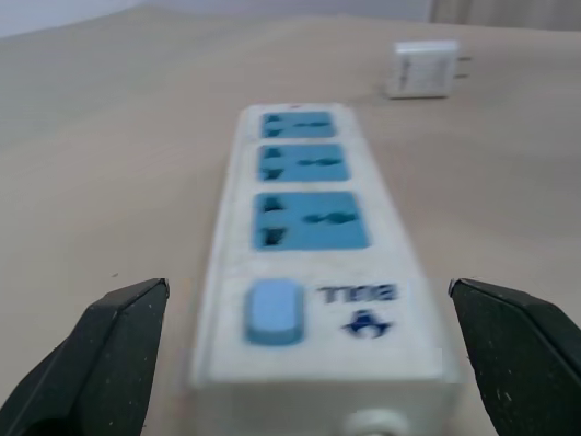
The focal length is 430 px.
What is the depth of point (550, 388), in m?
0.067
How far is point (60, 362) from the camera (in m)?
0.065
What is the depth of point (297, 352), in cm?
8.9
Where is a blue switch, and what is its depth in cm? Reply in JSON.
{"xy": [275, 313], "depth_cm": 9.4}
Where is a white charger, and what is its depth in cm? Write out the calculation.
Location: (420, 68)
Opposite edges: (391, 69), (456, 69)
Apparent size = 456 - 391 = 65 px
True size ~ 4.6 cm
Depth = focal length * true size / apparent size = 430 * 4.6 / 65 = 30.4 cm
